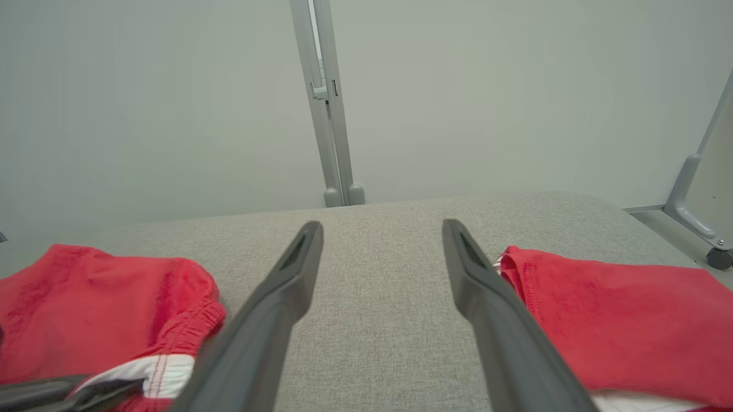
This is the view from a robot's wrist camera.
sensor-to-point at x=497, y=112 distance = 665 millimeters.
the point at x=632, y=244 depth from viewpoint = 315 millimeters.
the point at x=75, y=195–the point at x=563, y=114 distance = 1169 millimeters.
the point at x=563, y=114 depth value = 665 millimeters.
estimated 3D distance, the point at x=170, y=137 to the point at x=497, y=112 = 730 millimeters.
